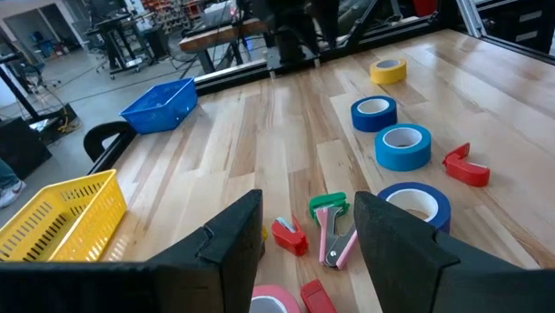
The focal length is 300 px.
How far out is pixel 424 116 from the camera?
1.312ft

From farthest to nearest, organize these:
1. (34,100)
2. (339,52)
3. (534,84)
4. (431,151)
(34,100)
(339,52)
(534,84)
(431,151)

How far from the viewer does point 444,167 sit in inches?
12.20

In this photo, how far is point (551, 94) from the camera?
364mm

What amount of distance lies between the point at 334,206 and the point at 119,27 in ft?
17.35

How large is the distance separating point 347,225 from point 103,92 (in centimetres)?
500.0

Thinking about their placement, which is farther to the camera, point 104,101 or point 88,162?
point 104,101

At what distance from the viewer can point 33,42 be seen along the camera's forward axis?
4522 millimetres

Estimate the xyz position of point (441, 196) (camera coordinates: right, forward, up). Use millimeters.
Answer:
(141, 249, -35)

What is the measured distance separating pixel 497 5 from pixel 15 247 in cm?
96.3

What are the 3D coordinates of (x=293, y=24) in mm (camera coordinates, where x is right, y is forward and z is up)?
(29, 513, 230)

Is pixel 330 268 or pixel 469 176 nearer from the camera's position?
pixel 330 268

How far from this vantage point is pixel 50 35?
4.64 m

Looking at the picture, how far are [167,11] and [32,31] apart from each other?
2.02m

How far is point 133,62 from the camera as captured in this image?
482.3 cm

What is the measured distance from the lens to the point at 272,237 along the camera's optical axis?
0.967ft

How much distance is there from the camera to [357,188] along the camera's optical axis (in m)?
0.32

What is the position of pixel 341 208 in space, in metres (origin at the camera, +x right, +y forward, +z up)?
(0.062, 0.288, -0.051)

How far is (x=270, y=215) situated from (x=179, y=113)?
385 millimetres

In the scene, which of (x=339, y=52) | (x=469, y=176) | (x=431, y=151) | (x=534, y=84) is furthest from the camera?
(x=339, y=52)

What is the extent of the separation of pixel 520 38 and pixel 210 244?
2.934 feet

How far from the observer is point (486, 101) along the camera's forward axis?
390 mm

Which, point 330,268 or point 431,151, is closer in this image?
point 330,268
